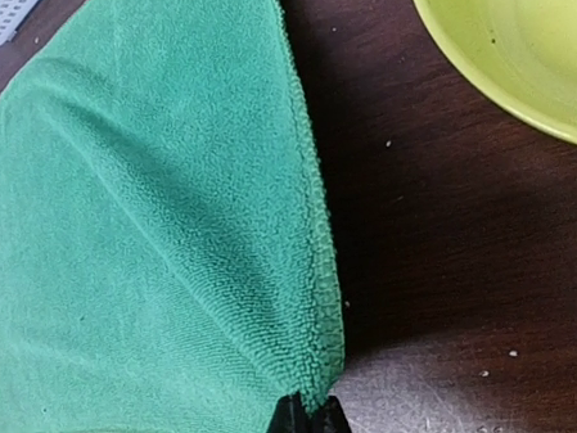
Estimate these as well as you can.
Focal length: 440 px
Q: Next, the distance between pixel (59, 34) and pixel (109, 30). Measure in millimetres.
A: 75mm or so.
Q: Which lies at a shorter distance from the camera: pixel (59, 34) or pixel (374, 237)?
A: pixel (374, 237)
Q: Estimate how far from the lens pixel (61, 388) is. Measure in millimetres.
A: The camera is 246mm from pixel (61, 388).
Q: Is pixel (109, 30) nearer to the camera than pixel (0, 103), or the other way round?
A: It's pixel (109, 30).
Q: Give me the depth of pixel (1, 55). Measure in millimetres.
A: Around 364mm.
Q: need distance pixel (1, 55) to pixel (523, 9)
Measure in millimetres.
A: The distance is about 461mm.
